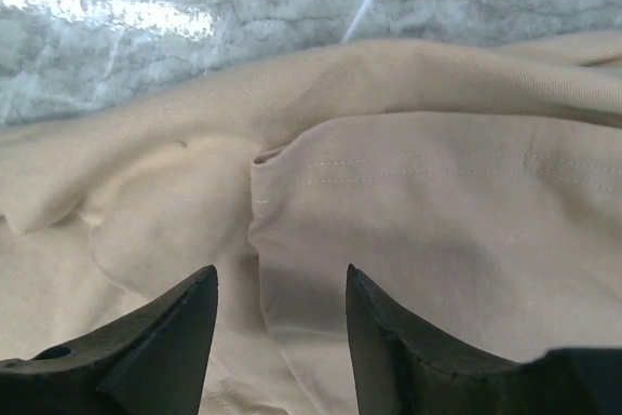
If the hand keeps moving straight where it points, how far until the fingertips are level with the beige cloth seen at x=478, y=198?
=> 3.0 cm
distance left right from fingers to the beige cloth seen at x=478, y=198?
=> 7.4 cm to the right
